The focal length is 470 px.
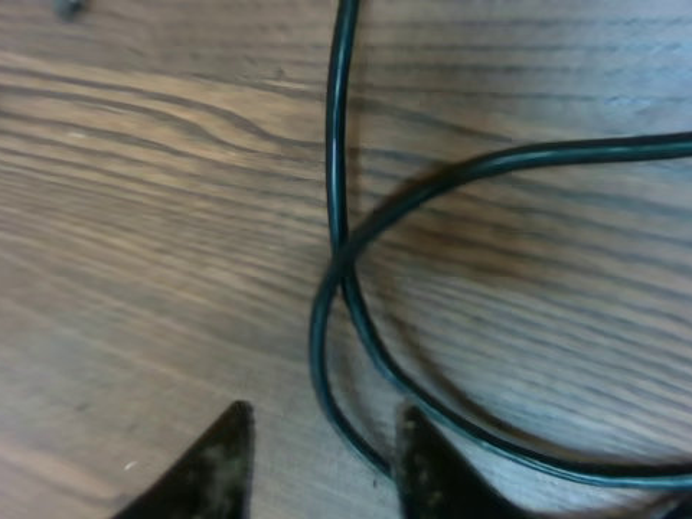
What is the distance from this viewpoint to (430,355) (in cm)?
13.5

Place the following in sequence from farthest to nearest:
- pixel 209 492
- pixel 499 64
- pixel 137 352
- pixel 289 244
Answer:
pixel 137 352, pixel 289 244, pixel 499 64, pixel 209 492

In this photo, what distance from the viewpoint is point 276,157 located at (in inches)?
5.37

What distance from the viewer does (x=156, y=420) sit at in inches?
6.86

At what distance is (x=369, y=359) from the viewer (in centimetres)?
14.1

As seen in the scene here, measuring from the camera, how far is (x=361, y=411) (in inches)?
5.74

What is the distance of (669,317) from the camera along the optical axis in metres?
0.114

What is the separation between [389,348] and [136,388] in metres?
0.102

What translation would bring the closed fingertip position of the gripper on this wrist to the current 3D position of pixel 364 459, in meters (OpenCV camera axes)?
(0.010, 0.029, 0.052)

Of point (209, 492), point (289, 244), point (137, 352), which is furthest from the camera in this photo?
point (137, 352)

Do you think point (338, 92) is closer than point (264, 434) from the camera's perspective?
Yes

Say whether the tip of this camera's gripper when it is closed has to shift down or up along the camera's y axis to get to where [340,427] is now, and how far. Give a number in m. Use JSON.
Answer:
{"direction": "down", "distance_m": 0.019}

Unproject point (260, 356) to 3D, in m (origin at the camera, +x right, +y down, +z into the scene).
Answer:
(-0.028, 0.032, 0.153)

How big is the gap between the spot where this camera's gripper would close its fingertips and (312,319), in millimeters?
49

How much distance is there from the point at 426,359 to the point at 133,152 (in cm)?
11.4

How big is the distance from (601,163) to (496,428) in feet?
0.248

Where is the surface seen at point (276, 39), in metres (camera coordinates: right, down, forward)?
(-0.020, -0.061, 0.129)

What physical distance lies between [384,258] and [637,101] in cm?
7.0

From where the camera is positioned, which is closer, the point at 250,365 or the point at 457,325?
the point at 457,325

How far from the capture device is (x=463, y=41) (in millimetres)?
115

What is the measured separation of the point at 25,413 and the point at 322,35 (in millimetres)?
200

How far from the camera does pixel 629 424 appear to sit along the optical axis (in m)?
0.122

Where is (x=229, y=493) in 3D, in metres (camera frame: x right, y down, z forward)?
(-0.019, 0.039, 0.076)

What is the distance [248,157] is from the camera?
139mm

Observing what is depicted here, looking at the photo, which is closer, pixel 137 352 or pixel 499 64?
pixel 499 64

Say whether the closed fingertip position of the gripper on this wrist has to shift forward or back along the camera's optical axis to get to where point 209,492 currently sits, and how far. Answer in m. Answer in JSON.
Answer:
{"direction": "back", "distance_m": 0.031}

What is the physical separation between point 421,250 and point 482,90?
1.70 inches
